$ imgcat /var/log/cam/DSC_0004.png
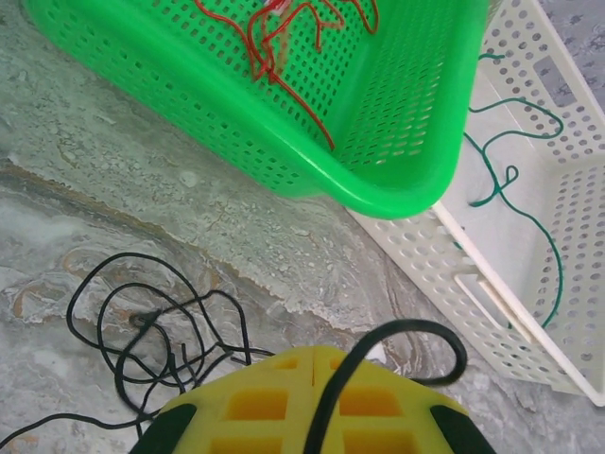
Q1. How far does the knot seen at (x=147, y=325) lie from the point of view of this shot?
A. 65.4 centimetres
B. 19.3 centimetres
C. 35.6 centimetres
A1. B

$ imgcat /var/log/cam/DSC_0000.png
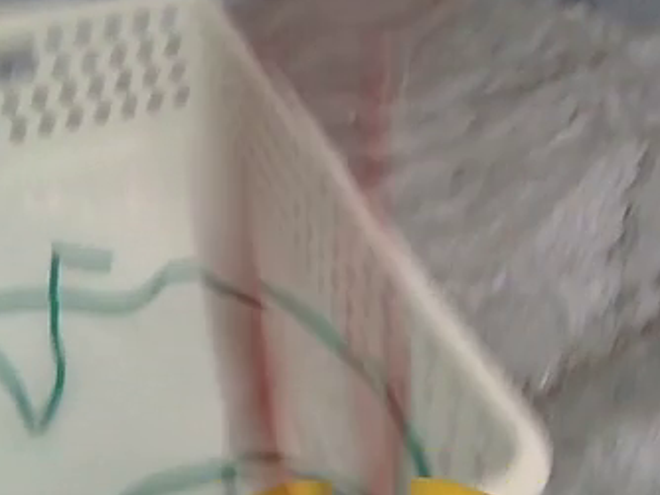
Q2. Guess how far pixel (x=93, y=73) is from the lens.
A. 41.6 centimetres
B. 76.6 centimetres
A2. A

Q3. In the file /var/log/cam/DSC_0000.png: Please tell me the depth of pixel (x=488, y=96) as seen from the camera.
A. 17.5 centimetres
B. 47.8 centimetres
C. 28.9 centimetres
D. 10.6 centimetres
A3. B

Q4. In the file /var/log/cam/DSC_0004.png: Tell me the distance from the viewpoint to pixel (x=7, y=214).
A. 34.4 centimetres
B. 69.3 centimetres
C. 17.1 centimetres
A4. C

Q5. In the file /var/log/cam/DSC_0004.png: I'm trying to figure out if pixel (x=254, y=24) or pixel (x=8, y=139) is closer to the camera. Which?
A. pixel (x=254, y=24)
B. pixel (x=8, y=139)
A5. B

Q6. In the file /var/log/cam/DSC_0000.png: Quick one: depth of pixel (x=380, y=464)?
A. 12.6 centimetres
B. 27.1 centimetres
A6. B

